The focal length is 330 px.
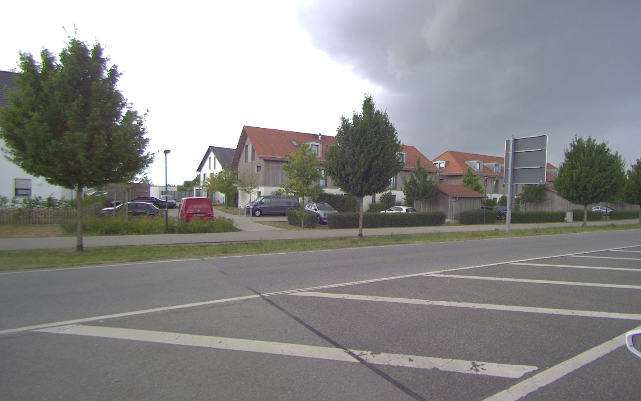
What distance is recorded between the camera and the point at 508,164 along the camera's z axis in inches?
834

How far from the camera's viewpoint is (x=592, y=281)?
21.0 ft

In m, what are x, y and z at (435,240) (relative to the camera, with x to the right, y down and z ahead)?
(4.23, 1.37, 12.41)

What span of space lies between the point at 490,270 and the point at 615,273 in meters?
2.67

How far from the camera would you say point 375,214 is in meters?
24.4

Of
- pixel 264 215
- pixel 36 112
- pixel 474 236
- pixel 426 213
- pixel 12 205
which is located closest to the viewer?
pixel 36 112

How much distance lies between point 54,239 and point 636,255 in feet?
66.9

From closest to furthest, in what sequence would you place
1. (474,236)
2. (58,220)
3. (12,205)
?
(474,236) → (58,220) → (12,205)

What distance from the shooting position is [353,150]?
16388mm

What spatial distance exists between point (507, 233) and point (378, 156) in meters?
7.03

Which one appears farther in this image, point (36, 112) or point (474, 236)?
point (474, 236)

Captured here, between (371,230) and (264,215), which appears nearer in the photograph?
(371,230)

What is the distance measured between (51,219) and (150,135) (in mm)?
12357

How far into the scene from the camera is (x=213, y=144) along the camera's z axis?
6023 centimetres

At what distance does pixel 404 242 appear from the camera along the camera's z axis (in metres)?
11.6

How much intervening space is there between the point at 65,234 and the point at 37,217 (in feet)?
21.5

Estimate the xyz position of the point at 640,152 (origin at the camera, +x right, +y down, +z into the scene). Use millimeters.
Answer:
(33102, -5016, 34259)

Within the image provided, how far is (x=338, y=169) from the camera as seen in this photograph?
53.7ft

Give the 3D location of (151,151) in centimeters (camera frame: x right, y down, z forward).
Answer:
(-635, -182, 1219)

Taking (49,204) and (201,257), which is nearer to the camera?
(201,257)

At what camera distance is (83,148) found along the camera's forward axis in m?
10.2

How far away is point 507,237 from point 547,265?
6.83 m

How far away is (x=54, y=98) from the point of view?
9.46 m
